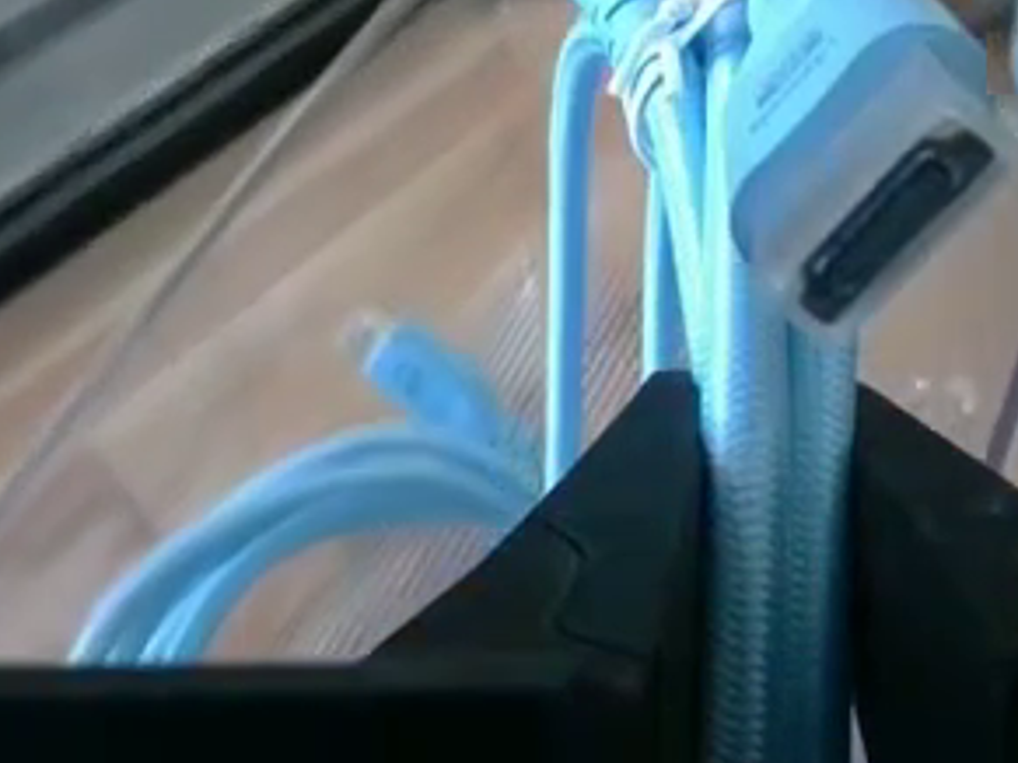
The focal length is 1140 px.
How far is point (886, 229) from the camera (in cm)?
8.3
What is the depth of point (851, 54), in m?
0.09
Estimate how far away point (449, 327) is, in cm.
32.6
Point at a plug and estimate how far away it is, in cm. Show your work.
Pixel: (865, 131)
Edge pixels: (733, 230), (948, 15)
Apparent size = sqrt((948 - 733)^2 + (230 - 15)^2) = 304 px
Physical size ≈ 2.3 cm
Distance from the camera = focal length * physical size / apparent size = 1140 * 2.3 / 304 = 8.6 cm
